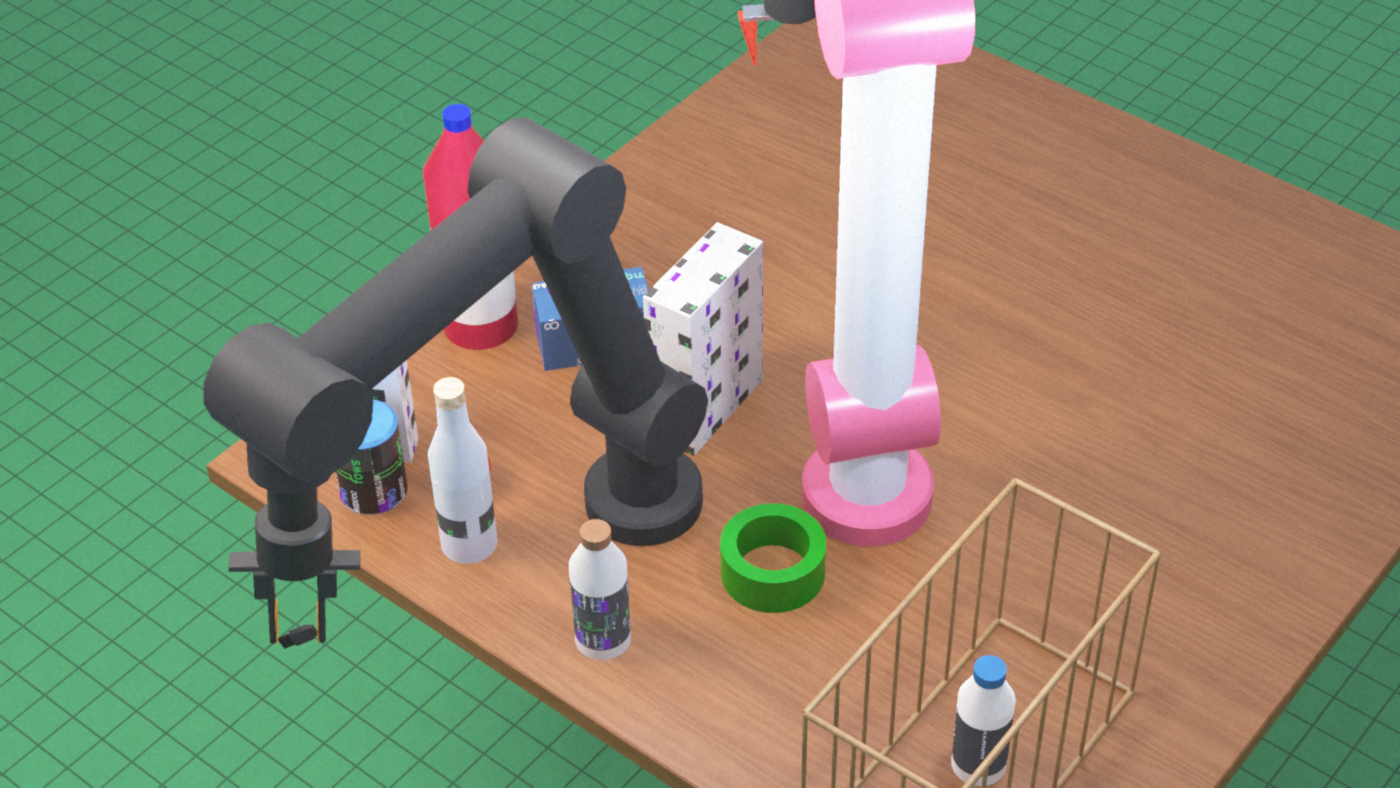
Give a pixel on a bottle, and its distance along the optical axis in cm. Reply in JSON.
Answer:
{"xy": [460, 479], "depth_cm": 228.7}

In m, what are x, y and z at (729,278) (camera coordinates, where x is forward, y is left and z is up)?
(2.382, -0.031, 0.122)

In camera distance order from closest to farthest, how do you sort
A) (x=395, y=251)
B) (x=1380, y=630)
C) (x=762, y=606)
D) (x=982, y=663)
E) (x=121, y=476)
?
(x=982, y=663) < (x=762, y=606) < (x=1380, y=630) < (x=121, y=476) < (x=395, y=251)

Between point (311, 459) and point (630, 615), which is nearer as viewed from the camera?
point (311, 459)

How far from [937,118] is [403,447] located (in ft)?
2.866

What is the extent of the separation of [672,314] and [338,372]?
0.561 meters

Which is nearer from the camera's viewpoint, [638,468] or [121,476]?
[638,468]

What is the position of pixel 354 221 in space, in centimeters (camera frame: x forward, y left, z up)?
(373.0, 57.3, 28.6)

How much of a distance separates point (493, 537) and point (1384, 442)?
0.983m

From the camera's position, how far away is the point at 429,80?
4003mm

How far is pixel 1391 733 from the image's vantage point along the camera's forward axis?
2.957 m

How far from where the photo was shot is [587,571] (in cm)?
219.9

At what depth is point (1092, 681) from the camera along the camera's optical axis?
2097 mm

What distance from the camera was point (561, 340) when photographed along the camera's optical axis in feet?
8.380

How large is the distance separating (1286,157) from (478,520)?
1987mm

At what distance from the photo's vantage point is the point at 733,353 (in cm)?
246.7

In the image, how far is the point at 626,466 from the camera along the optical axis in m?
2.343

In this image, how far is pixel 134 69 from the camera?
13.254ft
